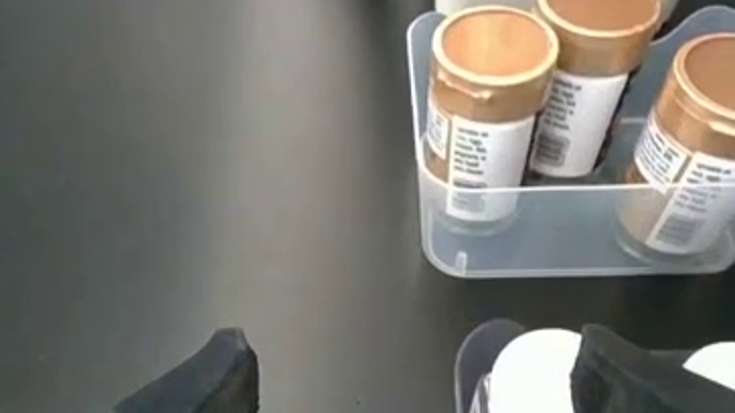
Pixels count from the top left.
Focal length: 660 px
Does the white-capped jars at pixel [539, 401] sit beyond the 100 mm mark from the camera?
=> yes
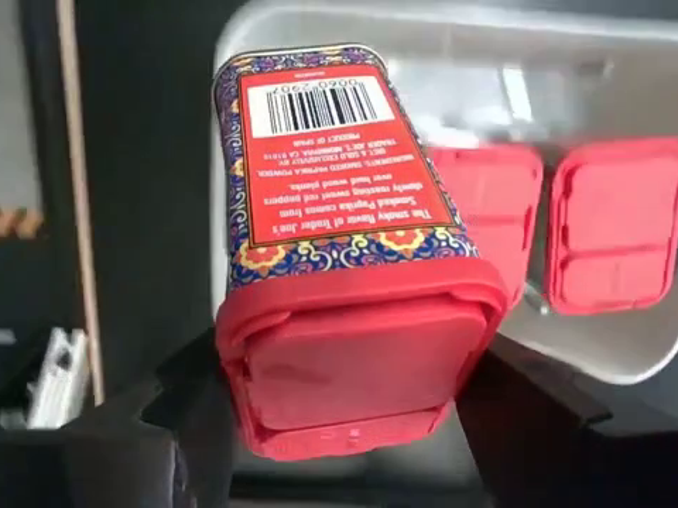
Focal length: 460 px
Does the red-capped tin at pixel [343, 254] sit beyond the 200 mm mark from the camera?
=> no
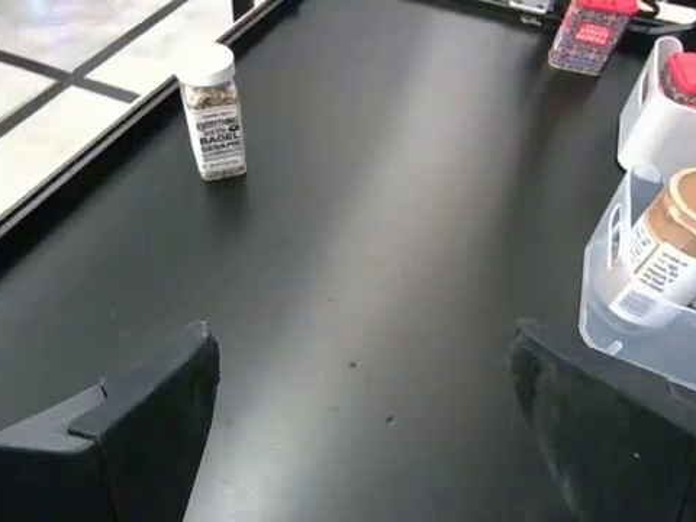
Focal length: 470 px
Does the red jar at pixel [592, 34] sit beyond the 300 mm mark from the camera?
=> yes
